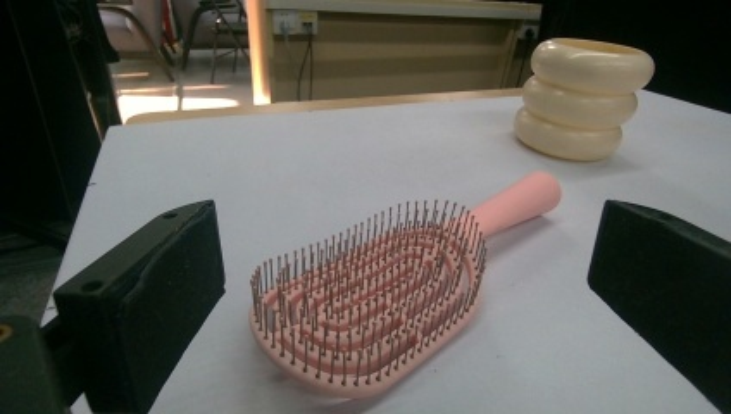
Question: Camera distance of the surface at <487, 62> in centimeters? Roughly is fine.
Answer: about 174 centimetres

Question: Camera distance of the surface at <200, 38> in centimeters? Roughly is fine.
Answer: about 296 centimetres

Question: Camera distance of the surface at <606, 131> in centimeters? Roughly is fine.
Answer: about 35 centimetres

Question: Camera distance of the surface at <47, 99> in centimeters? Roughly is fine.
Answer: about 107 centimetres

Question: Camera distance of the surface at <578, 112> in centimeters? Roughly is fine.
Answer: about 34 centimetres

Question: Camera distance of the surface at <228, 214> in centimeters? Roughly is fine.
Answer: about 25 centimetres

Question: What's the depth to the surface at <245, 382> in centimeters? Roughly is fine.
Answer: about 15 centimetres

